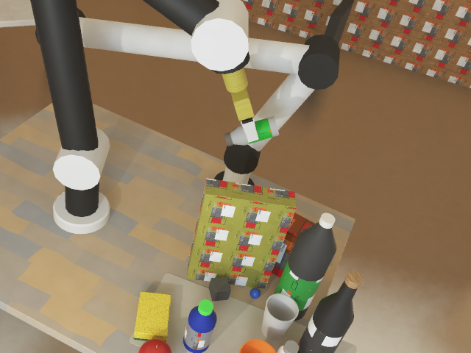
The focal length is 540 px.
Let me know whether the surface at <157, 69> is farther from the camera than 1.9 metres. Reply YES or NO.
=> YES
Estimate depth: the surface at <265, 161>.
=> Somewhere near 2.77 metres.
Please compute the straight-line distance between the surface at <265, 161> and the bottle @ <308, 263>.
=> Close to 1.65 metres.
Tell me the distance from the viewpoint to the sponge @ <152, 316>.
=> I'd say 1.18 metres.
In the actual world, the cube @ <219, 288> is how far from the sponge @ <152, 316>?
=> Straight line: 0.17 metres.
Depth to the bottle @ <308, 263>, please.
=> Depth: 1.14 metres.
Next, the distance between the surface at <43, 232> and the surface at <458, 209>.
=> Approximately 2.19 metres.
